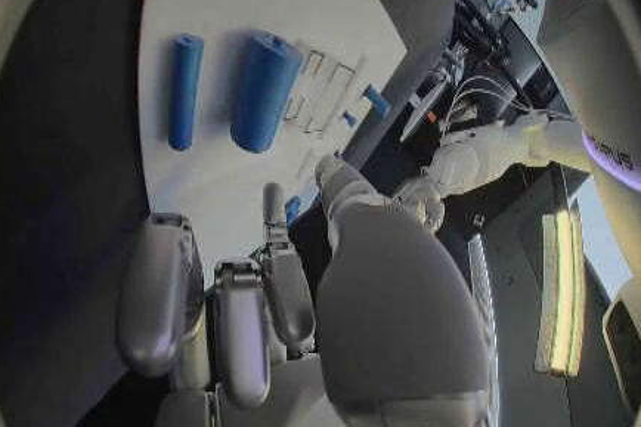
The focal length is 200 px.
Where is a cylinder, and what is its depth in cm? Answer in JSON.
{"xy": [273, 64], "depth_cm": 9.0}
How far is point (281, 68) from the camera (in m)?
0.093
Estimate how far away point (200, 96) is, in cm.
9.8
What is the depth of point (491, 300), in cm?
183.2
